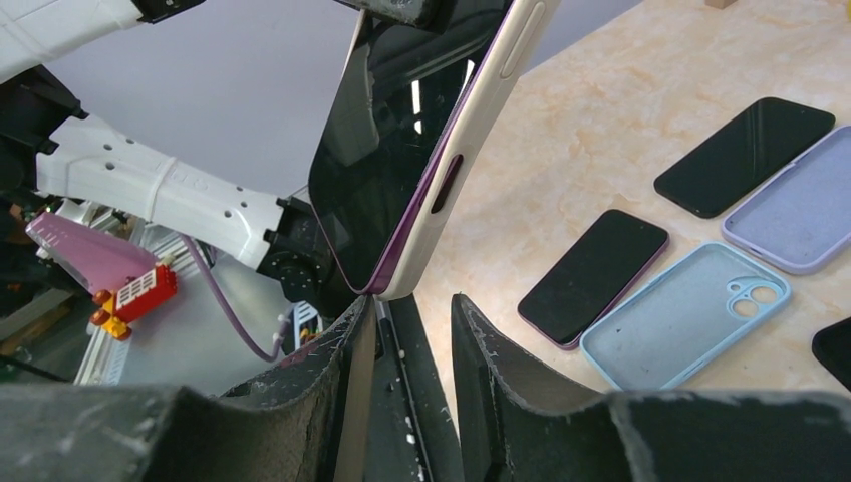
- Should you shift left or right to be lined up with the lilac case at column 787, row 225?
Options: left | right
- right
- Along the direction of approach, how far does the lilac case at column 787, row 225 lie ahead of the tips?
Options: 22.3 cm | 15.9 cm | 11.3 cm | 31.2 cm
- 15.9 cm
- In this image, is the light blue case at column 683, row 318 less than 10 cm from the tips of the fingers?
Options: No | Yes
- No
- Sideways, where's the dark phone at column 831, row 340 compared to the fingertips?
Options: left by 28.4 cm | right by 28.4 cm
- right by 28.4 cm
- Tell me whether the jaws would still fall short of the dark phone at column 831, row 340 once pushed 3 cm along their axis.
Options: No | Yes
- Yes
